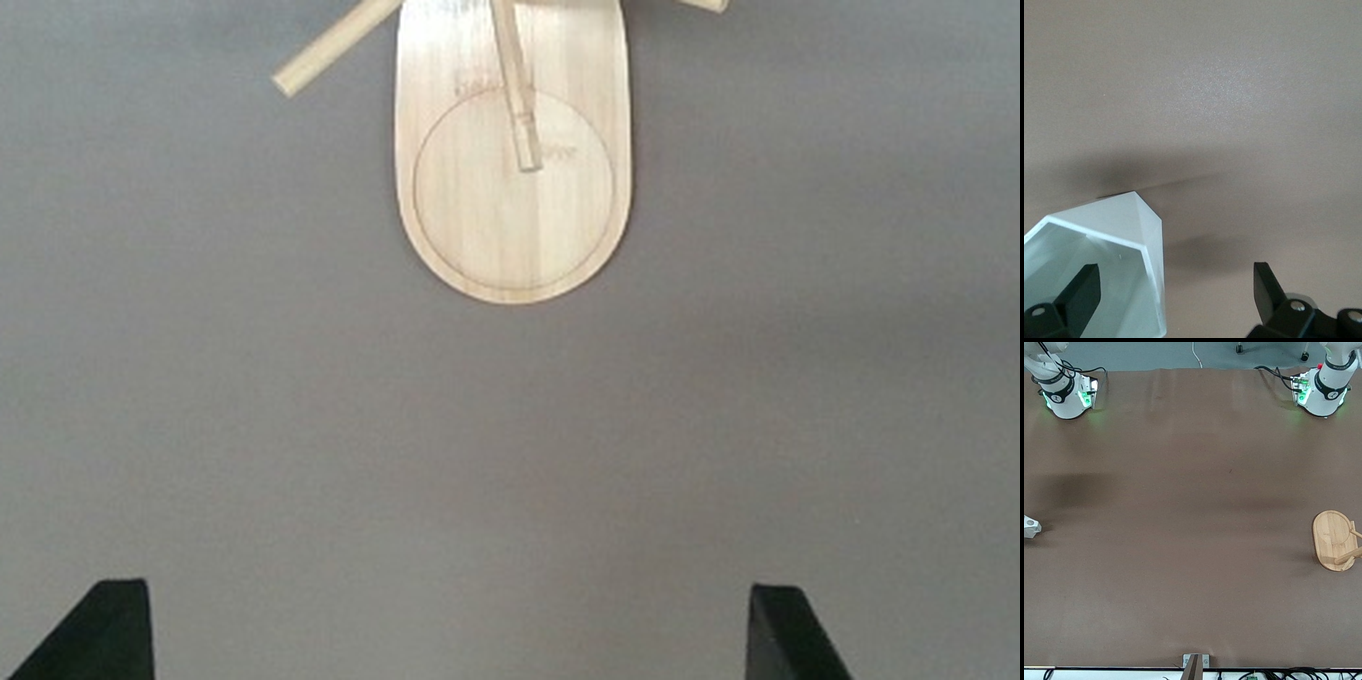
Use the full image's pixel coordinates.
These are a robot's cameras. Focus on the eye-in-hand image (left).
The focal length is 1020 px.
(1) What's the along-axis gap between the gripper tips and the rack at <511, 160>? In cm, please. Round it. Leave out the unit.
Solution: 44
